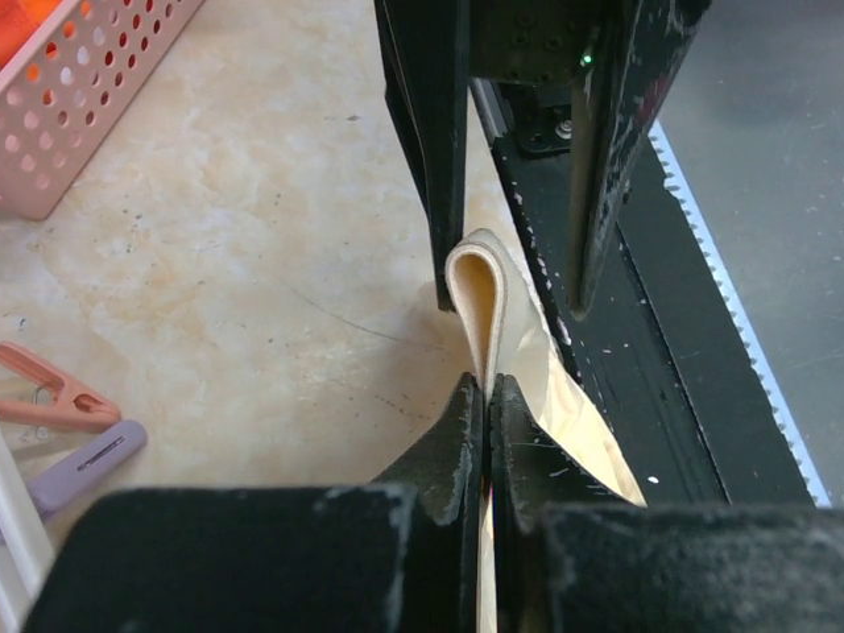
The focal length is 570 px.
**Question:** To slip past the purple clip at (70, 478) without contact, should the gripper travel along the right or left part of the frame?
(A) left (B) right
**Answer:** (B) right

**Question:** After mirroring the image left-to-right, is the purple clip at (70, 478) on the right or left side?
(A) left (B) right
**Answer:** (B) right

